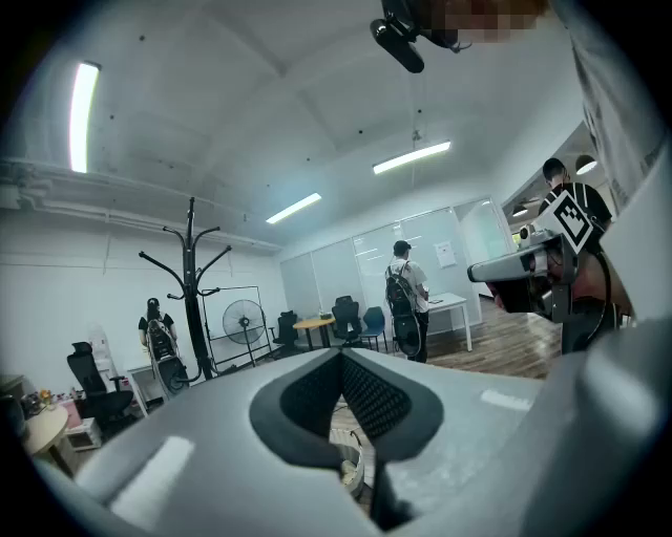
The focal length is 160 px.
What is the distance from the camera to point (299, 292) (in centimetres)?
400.5

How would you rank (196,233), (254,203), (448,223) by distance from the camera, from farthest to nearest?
(254,203)
(448,223)
(196,233)

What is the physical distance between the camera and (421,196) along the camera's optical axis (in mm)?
2852

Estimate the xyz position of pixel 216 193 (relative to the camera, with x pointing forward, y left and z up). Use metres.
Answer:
(2.688, 2.580, 1.665)

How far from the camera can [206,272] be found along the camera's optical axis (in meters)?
2.642

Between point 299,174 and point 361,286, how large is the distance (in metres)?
2.678

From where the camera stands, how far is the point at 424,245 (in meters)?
2.834

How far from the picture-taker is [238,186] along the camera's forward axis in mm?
2731

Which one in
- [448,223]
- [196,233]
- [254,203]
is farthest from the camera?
[254,203]

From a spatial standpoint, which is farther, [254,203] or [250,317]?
[254,203]

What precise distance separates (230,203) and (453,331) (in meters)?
5.431

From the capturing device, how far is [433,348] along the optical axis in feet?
7.078

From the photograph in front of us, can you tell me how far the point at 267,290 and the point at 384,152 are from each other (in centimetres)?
407.4

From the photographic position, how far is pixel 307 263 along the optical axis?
12.861 ft

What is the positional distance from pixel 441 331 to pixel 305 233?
378.9 centimetres

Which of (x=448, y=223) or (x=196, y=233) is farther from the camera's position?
(x=448, y=223)

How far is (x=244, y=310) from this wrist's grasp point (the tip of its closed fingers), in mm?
3040

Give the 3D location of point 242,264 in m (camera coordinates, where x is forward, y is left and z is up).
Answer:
(3.436, 2.288, 0.162)

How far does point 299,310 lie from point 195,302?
143.00 inches

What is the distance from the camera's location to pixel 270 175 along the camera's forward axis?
2.729m

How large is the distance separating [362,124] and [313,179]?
4.865ft

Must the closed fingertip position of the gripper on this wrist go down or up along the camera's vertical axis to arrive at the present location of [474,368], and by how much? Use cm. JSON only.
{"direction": "down", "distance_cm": 105.2}

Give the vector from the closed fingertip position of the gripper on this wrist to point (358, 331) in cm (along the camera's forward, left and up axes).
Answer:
(271.6, -36.6, -107.0)

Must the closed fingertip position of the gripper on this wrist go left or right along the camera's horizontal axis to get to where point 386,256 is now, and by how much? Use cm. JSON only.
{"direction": "right", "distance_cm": 98.1}

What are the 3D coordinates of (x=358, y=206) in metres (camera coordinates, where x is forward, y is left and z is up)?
(3.393, -0.452, 1.474)

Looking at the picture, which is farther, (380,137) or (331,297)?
(331,297)

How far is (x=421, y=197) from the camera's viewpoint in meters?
2.852
